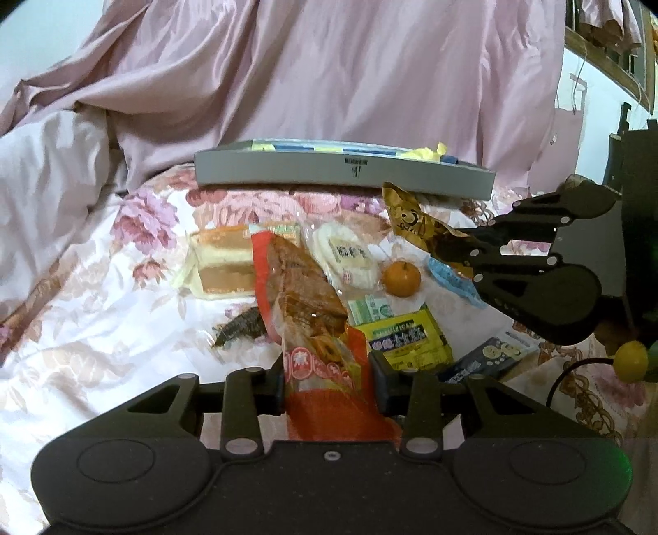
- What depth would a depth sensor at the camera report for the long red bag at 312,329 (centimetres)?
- approximately 13.0 cm
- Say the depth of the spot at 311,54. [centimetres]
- approximately 50.3 cm
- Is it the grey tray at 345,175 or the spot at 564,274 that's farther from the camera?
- the grey tray at 345,175
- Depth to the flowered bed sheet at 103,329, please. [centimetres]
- approximately 21.2 cm
